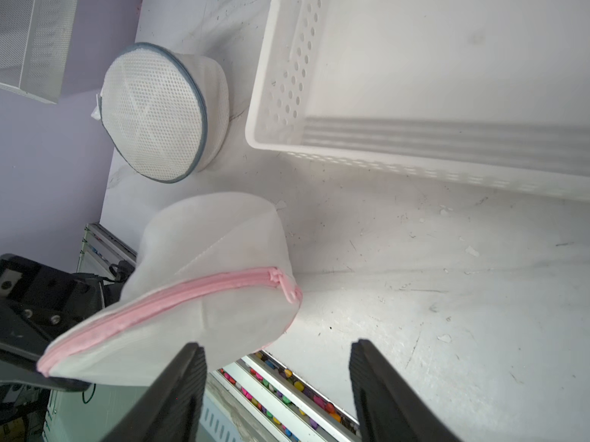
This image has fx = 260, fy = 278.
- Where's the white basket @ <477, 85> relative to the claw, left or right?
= right
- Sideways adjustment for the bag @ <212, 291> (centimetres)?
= 3.5 to the left
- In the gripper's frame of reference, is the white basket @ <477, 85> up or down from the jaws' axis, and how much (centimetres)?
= 7.8 up
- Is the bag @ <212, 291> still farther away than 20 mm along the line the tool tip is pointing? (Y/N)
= Y
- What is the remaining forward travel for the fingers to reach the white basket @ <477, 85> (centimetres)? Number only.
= 18.0
